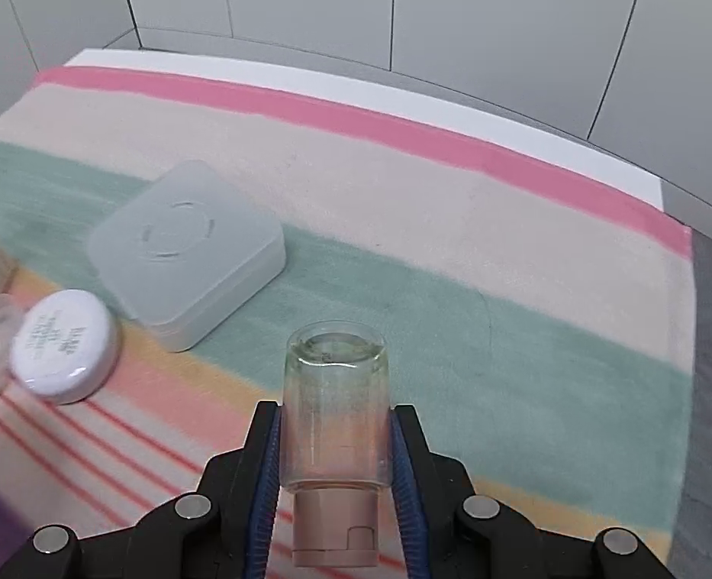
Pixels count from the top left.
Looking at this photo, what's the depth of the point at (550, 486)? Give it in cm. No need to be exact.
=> approximately 17 centimeters
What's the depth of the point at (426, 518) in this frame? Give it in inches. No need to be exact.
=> approximately 3 inches
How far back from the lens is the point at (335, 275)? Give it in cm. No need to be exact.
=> approximately 23 centimeters
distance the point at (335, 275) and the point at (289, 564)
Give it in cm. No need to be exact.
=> approximately 13 centimeters
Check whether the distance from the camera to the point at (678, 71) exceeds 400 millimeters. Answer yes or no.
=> yes
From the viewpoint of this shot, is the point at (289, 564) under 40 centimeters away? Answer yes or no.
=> yes
